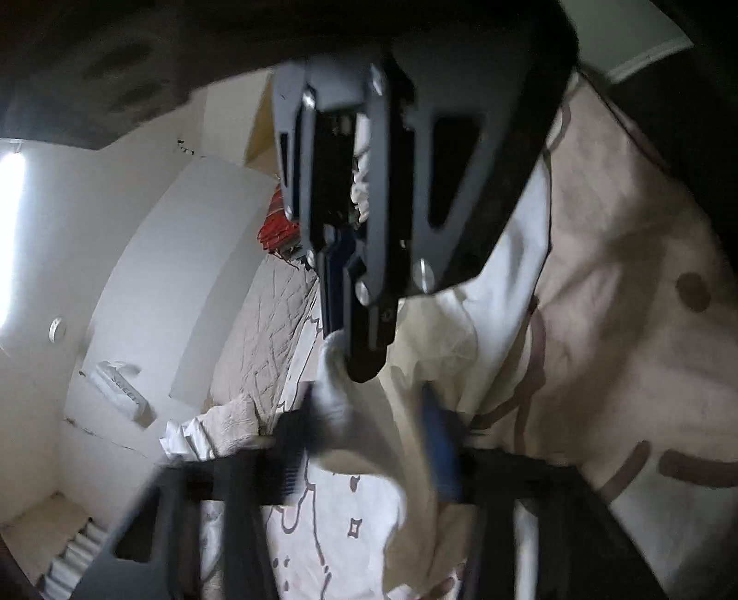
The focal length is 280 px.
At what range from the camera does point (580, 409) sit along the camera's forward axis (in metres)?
0.110

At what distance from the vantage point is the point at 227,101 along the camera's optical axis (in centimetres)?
104.4

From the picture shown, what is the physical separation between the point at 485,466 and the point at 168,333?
1.415 m

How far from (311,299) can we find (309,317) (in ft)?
0.261

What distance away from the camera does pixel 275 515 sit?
468mm

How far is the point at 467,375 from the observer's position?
0.643 ft

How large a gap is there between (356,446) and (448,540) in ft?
0.426

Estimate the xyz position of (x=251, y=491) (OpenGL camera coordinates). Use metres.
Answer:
(-0.030, -0.046, -0.061)

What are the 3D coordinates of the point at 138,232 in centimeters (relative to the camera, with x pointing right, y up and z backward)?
(-121.2, 44.6, -110.0)

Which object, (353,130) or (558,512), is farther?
(353,130)

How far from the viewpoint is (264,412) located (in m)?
0.776

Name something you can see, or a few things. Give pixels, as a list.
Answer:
- white cloth (443, 351)

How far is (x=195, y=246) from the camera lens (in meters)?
1.258

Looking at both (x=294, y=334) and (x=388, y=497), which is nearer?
(x=388, y=497)

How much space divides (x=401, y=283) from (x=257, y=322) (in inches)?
36.77

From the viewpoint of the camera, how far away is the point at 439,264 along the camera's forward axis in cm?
6.1

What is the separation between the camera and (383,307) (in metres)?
0.092

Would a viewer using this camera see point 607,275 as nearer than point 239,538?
No
